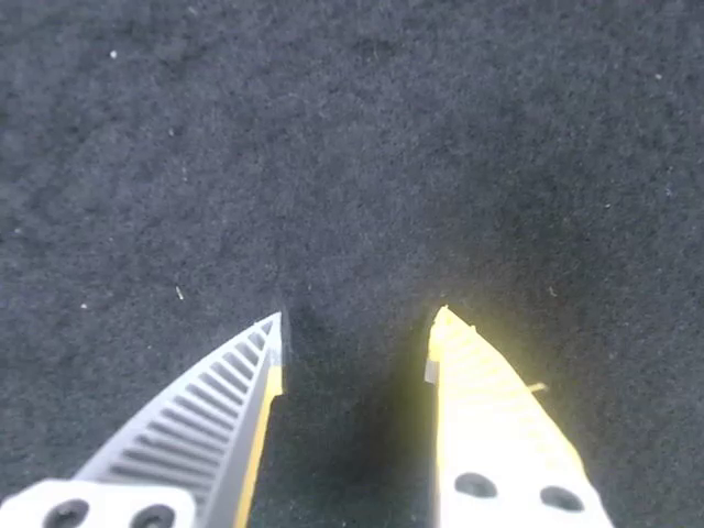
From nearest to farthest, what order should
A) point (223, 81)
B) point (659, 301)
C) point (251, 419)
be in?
point (251, 419), point (223, 81), point (659, 301)

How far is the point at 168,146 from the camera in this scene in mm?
109

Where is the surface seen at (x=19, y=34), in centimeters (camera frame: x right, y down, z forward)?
(-6.5, -4.5, 10.1)

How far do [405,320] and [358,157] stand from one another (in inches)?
1.65

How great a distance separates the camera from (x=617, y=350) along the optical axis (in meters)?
0.137

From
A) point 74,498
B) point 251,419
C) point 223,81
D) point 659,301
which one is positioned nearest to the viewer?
point 74,498

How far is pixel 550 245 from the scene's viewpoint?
0.128 m

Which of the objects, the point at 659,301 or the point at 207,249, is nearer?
the point at 207,249

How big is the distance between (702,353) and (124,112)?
16.3 centimetres

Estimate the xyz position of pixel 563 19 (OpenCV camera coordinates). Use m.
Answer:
(0.052, -0.055, 0.116)

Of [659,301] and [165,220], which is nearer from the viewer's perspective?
[165,220]

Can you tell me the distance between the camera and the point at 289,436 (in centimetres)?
12.7

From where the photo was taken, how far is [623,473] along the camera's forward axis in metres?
0.146

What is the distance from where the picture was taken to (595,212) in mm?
128

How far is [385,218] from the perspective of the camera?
12.0cm

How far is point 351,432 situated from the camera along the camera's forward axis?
5.09 inches

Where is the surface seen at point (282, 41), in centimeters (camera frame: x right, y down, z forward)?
(-1.2, -4.6, 10.8)

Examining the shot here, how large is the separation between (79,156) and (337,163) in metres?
0.056

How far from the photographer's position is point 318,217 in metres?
0.117

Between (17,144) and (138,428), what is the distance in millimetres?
67

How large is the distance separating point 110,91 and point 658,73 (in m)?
0.128

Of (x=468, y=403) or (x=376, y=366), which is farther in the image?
(x=376, y=366)

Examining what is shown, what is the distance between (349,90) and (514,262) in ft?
0.194
